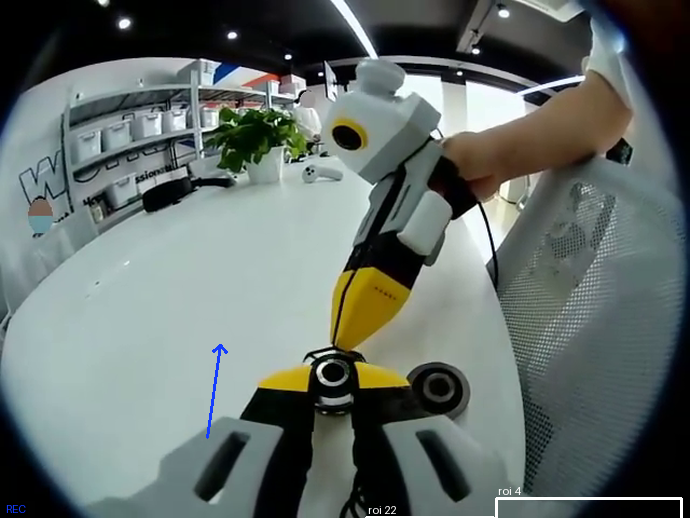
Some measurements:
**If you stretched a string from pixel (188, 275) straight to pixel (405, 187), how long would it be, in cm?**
Approximately 27.7 cm.

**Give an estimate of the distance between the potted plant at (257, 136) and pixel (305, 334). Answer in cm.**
Approximately 69.3 cm.

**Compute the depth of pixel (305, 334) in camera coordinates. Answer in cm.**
Approximately 17.3 cm.

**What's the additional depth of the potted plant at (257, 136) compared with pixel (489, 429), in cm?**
Approximately 53.6 cm.

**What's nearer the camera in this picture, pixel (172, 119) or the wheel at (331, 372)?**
The wheel at (331, 372).

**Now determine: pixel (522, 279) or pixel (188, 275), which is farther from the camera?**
Pixel (188, 275).

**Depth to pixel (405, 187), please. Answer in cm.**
Approximately 13.0 cm.

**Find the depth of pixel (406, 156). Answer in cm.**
Approximately 13.9 cm.

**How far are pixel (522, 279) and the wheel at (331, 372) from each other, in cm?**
Approximately 21.4 cm.

